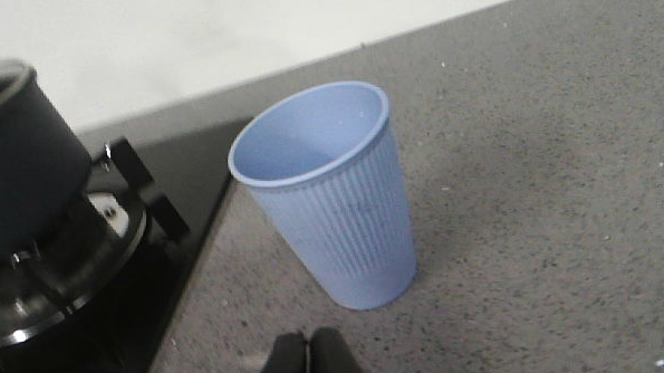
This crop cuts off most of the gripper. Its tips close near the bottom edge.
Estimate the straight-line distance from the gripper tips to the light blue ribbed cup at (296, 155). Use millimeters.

191

